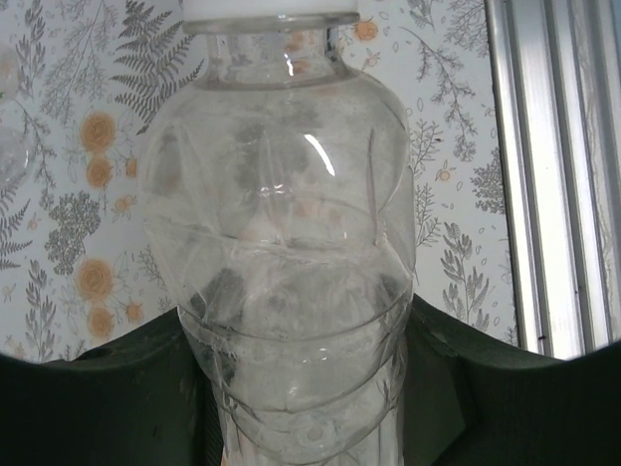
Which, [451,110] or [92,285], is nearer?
[451,110]

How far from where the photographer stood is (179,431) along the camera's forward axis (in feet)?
0.27

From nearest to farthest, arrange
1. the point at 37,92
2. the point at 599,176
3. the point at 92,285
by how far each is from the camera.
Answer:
the point at 599,176 → the point at 92,285 → the point at 37,92

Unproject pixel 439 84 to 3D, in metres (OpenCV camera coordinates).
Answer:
(0.109, -0.126, 0.328)

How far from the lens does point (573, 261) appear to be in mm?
303

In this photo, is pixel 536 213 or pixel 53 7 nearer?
pixel 536 213

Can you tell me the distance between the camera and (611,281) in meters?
0.30

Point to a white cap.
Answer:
(272,5)

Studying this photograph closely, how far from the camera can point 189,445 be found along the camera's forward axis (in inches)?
3.49

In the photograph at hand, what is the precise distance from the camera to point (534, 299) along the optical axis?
12.06 inches

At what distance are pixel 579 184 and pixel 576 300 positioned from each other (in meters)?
0.09

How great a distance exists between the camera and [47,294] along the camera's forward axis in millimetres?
386

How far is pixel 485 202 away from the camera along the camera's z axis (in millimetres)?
316

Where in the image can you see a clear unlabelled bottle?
(286, 242)

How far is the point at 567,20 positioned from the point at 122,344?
1.280ft

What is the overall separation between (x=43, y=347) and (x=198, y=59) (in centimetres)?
32.3

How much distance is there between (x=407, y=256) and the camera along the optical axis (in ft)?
1.07

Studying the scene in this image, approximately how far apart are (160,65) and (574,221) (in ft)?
1.29

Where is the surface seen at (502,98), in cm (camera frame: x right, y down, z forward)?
(15.7, -11.1, 31.9)
